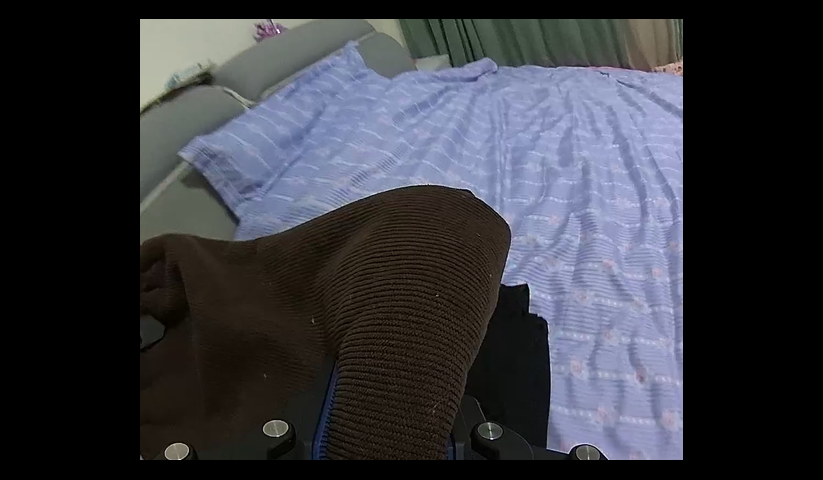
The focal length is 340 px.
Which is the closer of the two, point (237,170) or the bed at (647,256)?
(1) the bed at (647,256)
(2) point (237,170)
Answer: (1) the bed at (647,256)
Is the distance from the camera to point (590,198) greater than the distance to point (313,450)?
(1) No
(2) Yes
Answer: (2) Yes
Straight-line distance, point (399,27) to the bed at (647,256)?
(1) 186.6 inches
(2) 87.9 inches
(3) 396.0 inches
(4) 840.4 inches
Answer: (2) 87.9 inches
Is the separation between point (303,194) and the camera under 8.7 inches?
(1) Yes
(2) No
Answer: (2) No
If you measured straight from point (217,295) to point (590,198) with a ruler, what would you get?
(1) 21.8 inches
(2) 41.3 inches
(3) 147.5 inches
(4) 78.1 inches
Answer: (1) 21.8 inches
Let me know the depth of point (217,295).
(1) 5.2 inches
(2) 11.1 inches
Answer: (1) 5.2 inches
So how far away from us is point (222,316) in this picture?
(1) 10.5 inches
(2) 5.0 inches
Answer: (2) 5.0 inches
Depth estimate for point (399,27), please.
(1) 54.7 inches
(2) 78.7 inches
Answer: (2) 78.7 inches
